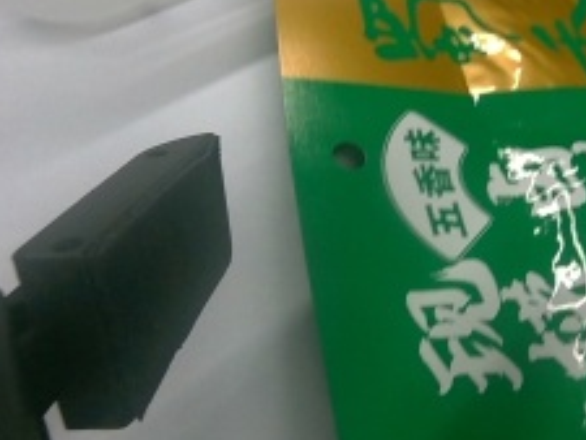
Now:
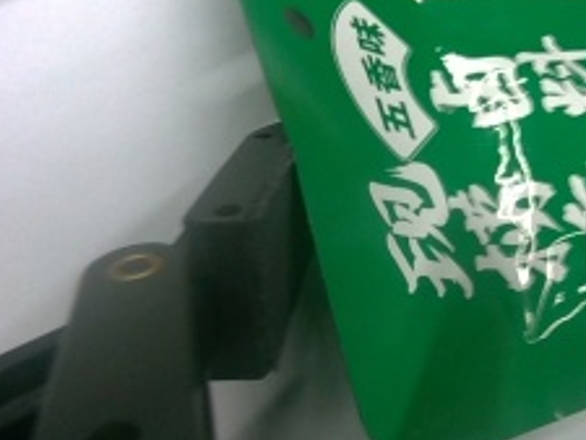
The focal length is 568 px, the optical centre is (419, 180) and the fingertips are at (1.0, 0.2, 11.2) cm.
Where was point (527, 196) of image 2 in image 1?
[584, 283]
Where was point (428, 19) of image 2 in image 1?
[485, 117]
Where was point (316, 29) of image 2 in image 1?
[366, 155]
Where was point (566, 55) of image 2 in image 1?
out of view
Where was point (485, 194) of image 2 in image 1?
[542, 281]
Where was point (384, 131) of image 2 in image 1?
[431, 236]
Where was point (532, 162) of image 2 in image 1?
out of view
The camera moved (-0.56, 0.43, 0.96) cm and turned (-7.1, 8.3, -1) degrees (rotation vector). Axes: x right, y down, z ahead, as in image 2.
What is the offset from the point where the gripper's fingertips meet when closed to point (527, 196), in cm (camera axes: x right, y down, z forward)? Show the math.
Same point in image 1: (584, 283)
Lens distortion: small
Without the rotation = (584, 283) rotated by (7.1, -8.3, 1) degrees = (495, 211)
Parallax in x = 495 − 527 = -32 px
Pixels from centre = 495 − 419 = 76 px
Depth = (focal length × move right − pixels from centre × move ahead) ÷ parallax = (568 × (-0.56) − 76 × 0.96) ÷ (-32) = (-318.08 − 72.96) ÷ (-32) = -391.04 ÷ (-32) = 12.2 cm
Right of the camera = (x − centre x) × depth ÷ focal length = (527 − 419) × 12.2 ÷ 568 = 2.3 cm
Down from the camera = (y − centre y) × depth ÷ focal length = (196 − 180) × 12.2 ÷ 568 = 0.3 cm
From the fingertips = (right, down, depth) − fingertips = (2.3, 0.3, 12.2) − (1.0, 0.2, 11.2) = (1.3, 0.1, 1.0) cm
Would the fingertips close on that exact spot? maybe
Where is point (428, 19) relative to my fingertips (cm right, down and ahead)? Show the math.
Same point in image 1: (485, 117)
Lens distortion: small
Without the rotation = (485, 117) rotated by (7.1, -8.3, 1) degrees = (405, 45)
Parallax in y = 45 − 19 = 26 px
Pixels from centre = 45 − 180 = -135 px
Depth = (focal length × move down − pixels from centre × move ahead) ÷ parallax = (568 × 0.43 − (-135) × 0.96) ÷ 26 = (244.24 − (-129.6)) ÷ 26 = 373.84 ÷ 26 = 14.4 cm
Right of the camera = (x − centre x) × depth ÷ focal length = (428 − 419) × 14.4 ÷ 568 = 0.2 cm
Down from the camera = (y − centre y) × depth ÷ focal length = (19 − 180) × 14.4 ÷ 568 = -4.1 cm
From the fingertips = (right, down, depth) − fingertips = (0.2, -4.1, 14.4) − (1.0, 0.2, 11.2) = (-0.8, -4.3, 3.2) cm
Would the fingertips close on that exact spot? no
